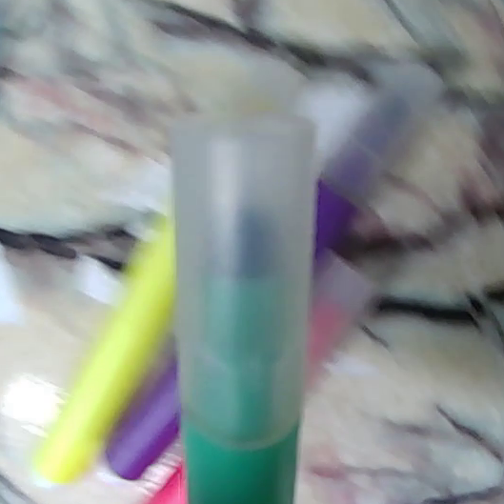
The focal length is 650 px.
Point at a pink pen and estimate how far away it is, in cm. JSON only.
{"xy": [343, 292], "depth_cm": 15.0}
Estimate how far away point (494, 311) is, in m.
0.15
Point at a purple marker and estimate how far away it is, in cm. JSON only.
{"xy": [406, 90], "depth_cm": 15.3}
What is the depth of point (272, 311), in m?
0.07
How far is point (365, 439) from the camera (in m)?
0.15
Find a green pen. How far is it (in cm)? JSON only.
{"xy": [246, 174], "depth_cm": 6.2}
